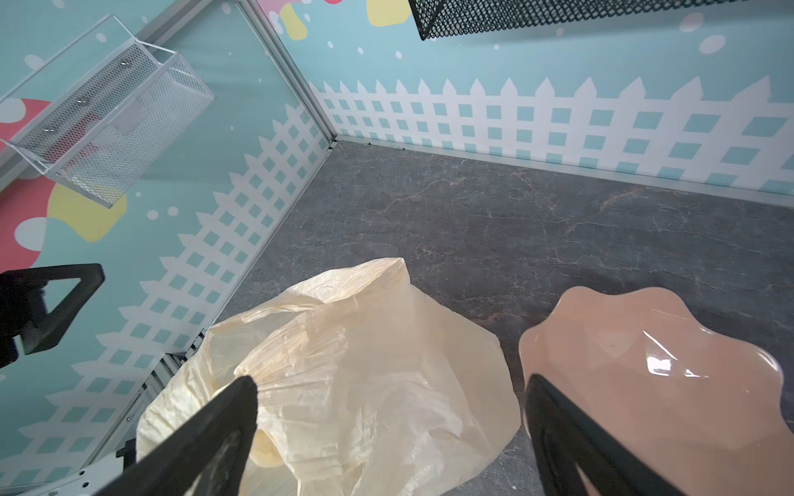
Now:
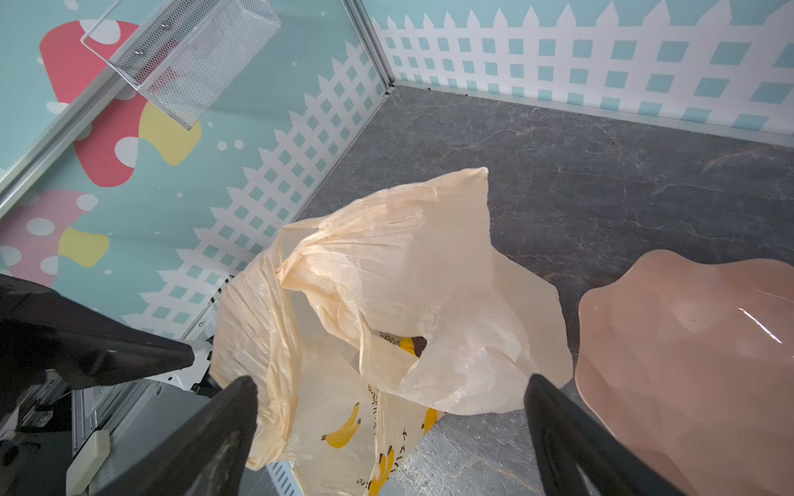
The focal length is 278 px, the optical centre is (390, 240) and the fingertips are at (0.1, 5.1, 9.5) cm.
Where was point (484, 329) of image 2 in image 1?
[425, 414]
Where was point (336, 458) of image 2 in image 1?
out of view
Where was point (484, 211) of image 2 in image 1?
[407, 298]
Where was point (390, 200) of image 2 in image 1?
[310, 324]
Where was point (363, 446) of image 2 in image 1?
out of view
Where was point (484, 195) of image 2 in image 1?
[404, 282]
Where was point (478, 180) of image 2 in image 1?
[395, 271]
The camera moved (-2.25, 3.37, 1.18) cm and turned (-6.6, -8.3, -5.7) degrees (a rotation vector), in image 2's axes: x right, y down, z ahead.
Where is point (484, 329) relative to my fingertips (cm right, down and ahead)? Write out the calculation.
In image 1: (425, 414)
Lens distortion: small, but non-square pixels can throw off triangulation
Estimated depth ≈ 18.0 cm
Right of the camera ≈ 6.1 cm
Down from the camera ≈ 5.4 cm
From the fingertips = (right, down, depth) - fingertips = (6.1, 5.4, 18.0) - (0.1, 5.1, 9.5) = (6.0, 0.3, 8.5) cm
If I closed now, would that point be between the fingertips? no
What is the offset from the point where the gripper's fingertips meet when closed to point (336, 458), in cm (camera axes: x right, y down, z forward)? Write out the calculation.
In image 1: out of view, so can't triangulate
Estimated depth ≈ 27.8 cm
Right of the camera ≈ -5.4 cm
Down from the camera ≈ 20.3 cm
From the fingertips = (right, down, depth) - fingertips = (-5.4, 20.3, 27.8) - (0.1, 5.1, 9.5) = (-5.5, 15.2, 18.3) cm
If I closed now, would that point be between the fingertips? no
